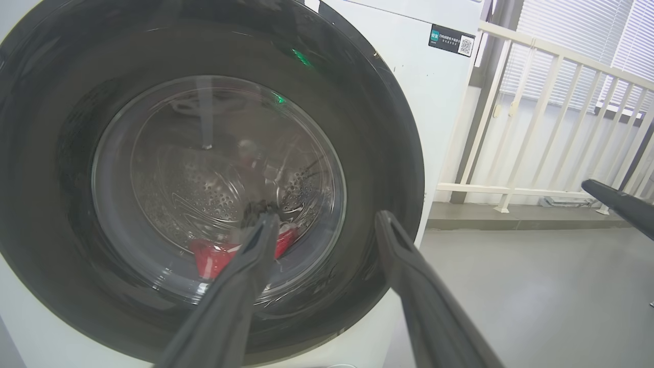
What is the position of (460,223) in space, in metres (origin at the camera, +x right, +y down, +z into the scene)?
(0.779, 0.264, 1.438)

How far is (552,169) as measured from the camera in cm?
154.6

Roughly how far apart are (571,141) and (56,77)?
2.12 metres

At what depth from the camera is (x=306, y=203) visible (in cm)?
37.4

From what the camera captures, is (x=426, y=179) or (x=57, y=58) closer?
(x=57, y=58)

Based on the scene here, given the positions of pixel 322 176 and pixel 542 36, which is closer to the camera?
pixel 322 176

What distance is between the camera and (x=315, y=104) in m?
0.27

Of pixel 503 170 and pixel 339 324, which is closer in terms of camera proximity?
pixel 339 324

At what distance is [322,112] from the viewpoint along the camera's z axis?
10.74 inches

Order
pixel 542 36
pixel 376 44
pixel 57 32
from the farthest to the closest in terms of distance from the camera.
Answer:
pixel 542 36, pixel 376 44, pixel 57 32

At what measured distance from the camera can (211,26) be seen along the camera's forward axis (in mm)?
212

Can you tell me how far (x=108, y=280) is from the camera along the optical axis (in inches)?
11.31

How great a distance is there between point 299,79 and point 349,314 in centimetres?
30.9

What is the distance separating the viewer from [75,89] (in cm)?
21.2

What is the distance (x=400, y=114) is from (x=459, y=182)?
1519mm

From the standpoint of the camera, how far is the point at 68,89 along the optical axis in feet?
0.69

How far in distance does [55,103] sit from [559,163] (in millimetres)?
2144

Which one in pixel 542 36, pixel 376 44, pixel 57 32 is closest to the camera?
pixel 57 32

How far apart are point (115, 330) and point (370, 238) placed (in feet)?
1.10

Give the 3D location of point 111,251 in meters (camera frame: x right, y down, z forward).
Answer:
(-0.267, 0.092, 0.298)

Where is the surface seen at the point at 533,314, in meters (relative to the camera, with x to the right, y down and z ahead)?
(0.724, 0.477, 0.836)

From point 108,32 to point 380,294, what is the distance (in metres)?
0.41

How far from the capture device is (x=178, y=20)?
0.670 feet
